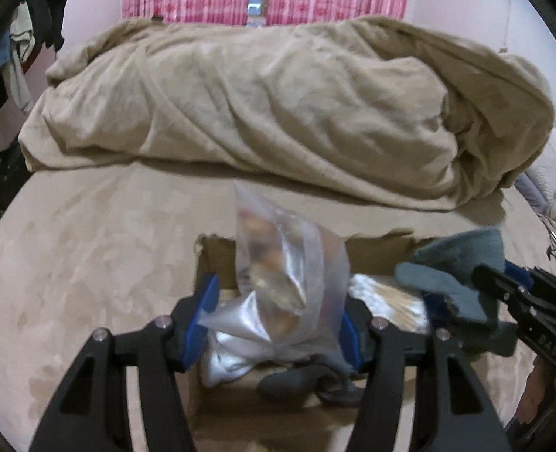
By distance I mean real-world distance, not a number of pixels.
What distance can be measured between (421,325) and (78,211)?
1.326 ft

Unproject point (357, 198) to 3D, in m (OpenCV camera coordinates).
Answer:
(0.113, -0.039, 0.310)

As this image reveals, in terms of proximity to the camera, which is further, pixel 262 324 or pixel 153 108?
pixel 153 108

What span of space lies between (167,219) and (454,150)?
42.6 cm

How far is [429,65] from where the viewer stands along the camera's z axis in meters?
0.260

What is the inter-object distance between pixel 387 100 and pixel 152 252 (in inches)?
12.94

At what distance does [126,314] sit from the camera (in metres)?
0.158

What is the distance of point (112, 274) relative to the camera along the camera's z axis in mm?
180

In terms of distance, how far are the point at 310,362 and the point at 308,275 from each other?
93 mm

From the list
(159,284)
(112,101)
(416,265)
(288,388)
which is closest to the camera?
(288,388)

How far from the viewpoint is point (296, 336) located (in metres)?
0.079

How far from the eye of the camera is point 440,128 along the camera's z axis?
10.15 inches

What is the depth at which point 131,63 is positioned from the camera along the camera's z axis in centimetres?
21.1

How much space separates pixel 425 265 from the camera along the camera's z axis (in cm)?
16.7

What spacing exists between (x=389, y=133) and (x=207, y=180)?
0.245m

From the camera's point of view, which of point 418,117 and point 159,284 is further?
point 418,117

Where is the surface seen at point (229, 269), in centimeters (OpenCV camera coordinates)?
(-3.7, 3.3, 16.9)

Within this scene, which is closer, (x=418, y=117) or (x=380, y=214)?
(x=418, y=117)

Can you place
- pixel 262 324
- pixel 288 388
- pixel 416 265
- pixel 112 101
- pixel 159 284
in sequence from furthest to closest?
pixel 112 101
pixel 159 284
pixel 416 265
pixel 288 388
pixel 262 324

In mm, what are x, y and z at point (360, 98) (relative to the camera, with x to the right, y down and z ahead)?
(107, -162, 243)

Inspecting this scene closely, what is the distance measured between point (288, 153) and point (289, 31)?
390 mm

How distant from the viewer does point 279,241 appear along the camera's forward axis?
8.6 centimetres

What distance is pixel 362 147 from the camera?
25.9 cm
